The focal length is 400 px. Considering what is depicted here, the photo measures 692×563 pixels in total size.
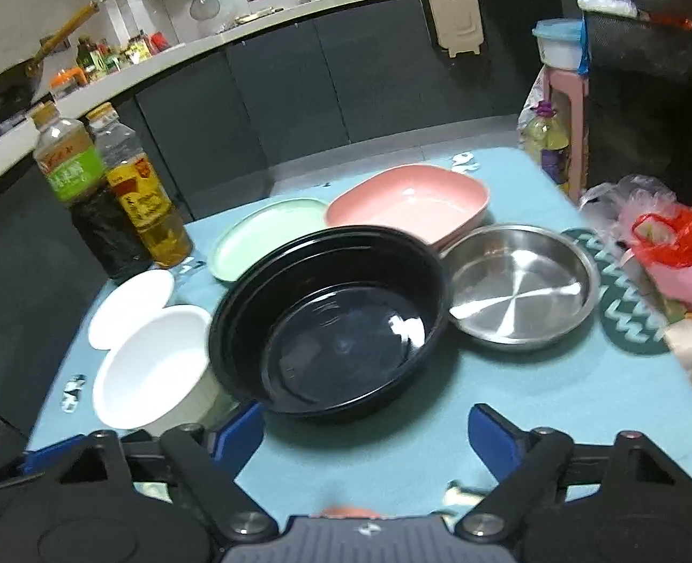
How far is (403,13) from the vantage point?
134.8 centimetres

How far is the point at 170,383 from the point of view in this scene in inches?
12.27

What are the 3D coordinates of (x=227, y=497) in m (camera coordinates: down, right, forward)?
(0.038, -0.021, 0.061)

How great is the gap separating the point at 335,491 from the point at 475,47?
63.37 inches

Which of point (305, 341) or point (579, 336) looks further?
point (305, 341)

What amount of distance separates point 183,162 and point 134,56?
2.554ft

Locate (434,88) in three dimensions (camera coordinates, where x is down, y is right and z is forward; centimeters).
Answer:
(-84.6, 37.3, 156.5)

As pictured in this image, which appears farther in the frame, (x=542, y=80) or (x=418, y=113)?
(x=418, y=113)

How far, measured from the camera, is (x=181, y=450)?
0.076 meters

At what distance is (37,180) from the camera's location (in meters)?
0.507

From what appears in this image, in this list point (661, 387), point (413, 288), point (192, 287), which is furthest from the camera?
point (192, 287)

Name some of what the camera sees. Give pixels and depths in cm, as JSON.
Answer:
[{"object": "curved white counter", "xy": [308, 7], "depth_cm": 132.5}]

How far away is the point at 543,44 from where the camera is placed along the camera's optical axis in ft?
3.253

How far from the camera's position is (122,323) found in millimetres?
377

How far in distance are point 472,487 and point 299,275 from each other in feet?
0.698

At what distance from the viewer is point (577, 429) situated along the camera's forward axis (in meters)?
0.195

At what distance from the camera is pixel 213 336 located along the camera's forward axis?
0.267 metres

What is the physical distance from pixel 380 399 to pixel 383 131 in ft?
5.526
